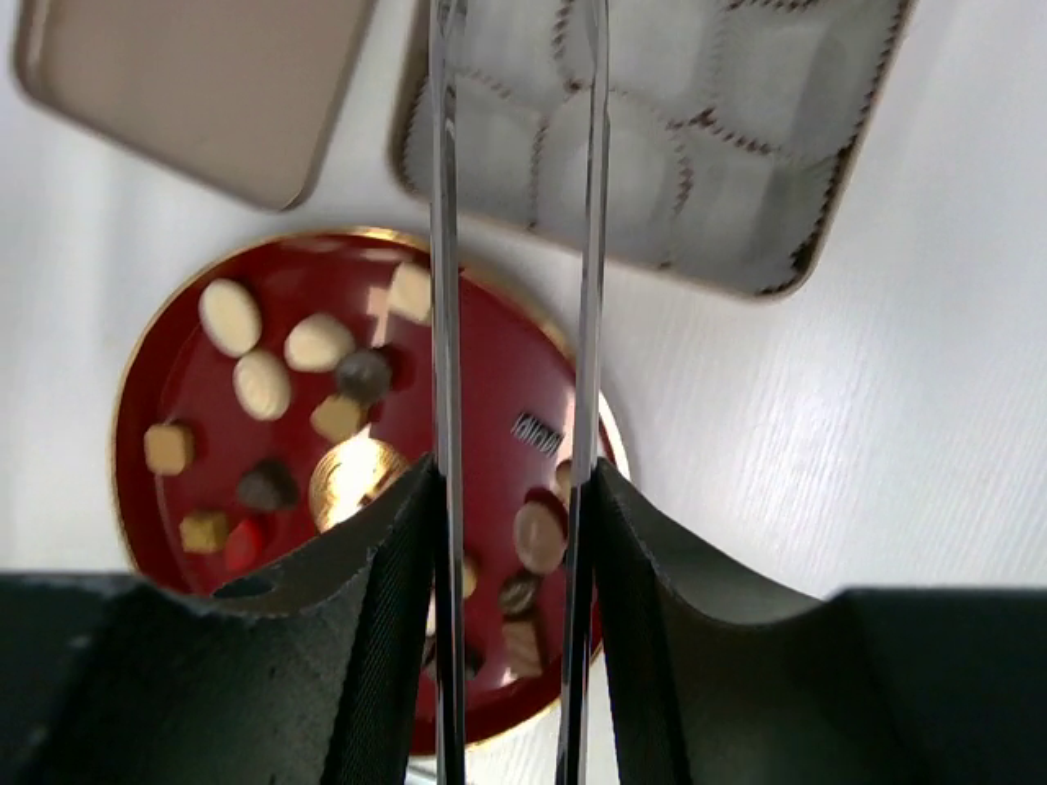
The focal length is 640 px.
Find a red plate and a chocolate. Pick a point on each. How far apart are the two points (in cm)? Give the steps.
Red plate: at (517, 368), depth ≈ 33.1 cm
Chocolate: at (267, 489), depth ≈ 35.9 cm
Gap in the image plane ≈ 15.6 cm
Depth gap = 35.9 - 33.1 = 2.8 cm
Total distance = √(gap in the image plane² + depth gap²) = √(15.6² + 2.8²) = 15.8 cm
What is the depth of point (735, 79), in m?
0.271
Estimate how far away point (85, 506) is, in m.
0.409
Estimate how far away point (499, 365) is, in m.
0.333
